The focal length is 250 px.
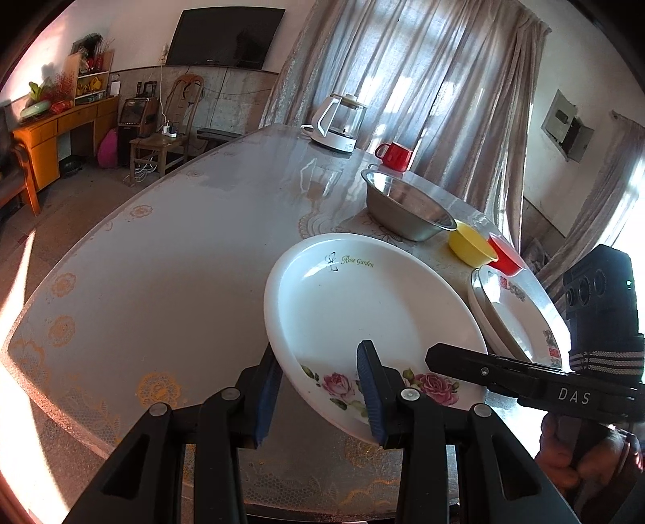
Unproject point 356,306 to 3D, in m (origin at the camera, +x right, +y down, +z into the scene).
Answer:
(0.024, 0.017, 0.167)

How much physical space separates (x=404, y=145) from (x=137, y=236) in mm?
1961

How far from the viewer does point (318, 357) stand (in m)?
0.131

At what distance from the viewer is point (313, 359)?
0.128 m

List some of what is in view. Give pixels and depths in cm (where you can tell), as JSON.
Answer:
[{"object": "round table", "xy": [182, 250], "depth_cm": 19.1}, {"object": "yellow bowl", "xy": [470, 242], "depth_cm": 35.5}, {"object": "wooden chair", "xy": [161, 137], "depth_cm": 146.3}, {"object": "white kettle", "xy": [337, 125], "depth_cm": 61.5}, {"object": "orange cabinet", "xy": [53, 133]}, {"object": "steel bowl", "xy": [407, 204]}]

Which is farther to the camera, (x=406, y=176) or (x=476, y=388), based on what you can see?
(x=406, y=176)

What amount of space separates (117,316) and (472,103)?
2178 mm

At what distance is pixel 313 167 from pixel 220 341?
41.7 centimetres

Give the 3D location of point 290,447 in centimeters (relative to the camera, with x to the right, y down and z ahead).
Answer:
(-1.7, 9.3, 11.5)

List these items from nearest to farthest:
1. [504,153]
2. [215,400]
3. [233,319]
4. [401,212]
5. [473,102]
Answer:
[215,400], [233,319], [401,212], [473,102], [504,153]

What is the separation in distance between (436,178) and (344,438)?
2.017 metres

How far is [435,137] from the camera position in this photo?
5.088 feet

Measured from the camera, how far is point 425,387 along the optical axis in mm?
136

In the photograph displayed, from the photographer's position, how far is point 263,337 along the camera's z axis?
0.533 ft

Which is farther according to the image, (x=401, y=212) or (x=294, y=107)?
(x=294, y=107)

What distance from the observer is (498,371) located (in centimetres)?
10.4

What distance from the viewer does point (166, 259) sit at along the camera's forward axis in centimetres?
17.8

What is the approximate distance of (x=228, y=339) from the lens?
151 mm
